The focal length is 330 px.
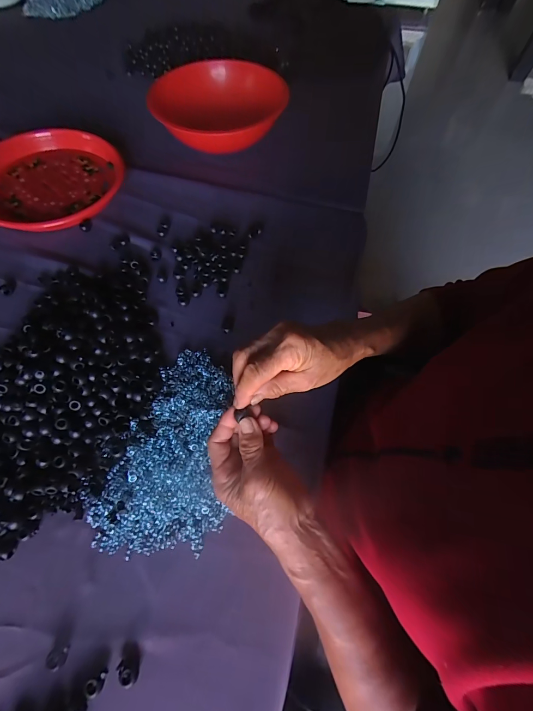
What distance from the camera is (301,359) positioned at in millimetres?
276

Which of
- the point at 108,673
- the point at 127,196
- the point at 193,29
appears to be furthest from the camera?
the point at 193,29

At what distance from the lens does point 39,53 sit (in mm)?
683

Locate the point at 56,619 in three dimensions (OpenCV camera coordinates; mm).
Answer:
(-192, 239, 304)

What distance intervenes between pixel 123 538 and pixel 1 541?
11.5 centimetres

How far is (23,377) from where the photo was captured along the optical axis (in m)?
0.346

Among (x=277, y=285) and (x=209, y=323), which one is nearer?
(x=209, y=323)

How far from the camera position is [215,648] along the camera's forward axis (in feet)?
0.997

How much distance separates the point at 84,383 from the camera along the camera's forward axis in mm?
358

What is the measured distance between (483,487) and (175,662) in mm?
300

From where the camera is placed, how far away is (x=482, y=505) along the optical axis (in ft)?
0.634

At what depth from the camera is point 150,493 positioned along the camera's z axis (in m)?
0.340

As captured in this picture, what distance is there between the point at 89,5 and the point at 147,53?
0.368 meters

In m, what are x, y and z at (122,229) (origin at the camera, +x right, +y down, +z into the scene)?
(-0.225, -0.197, 0.496)

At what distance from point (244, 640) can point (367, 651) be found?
0.114 meters

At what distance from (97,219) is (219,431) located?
0.418m

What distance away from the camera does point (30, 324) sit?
40.3 cm

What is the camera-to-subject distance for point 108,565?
31.9 cm

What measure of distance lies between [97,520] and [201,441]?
125 mm

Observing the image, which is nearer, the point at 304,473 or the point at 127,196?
the point at 304,473

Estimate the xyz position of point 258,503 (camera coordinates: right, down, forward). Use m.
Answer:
(-0.007, 0.118, 0.268)

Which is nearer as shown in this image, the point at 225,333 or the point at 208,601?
the point at 208,601

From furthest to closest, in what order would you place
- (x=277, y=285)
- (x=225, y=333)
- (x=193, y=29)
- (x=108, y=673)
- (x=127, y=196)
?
(x=193, y=29), (x=127, y=196), (x=277, y=285), (x=225, y=333), (x=108, y=673)
